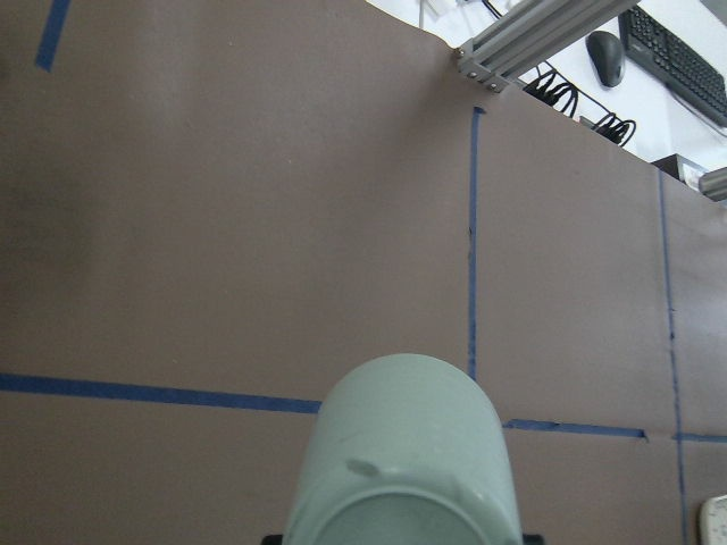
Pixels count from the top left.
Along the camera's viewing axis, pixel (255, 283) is 16.0 inches out.
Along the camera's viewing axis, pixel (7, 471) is 11.8 inches out.
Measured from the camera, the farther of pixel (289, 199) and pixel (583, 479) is pixel (583, 479).
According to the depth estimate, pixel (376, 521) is 4.8 inches from the camera.
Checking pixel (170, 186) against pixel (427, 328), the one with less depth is pixel (170, 186).
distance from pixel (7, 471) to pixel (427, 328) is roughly 12.9 inches
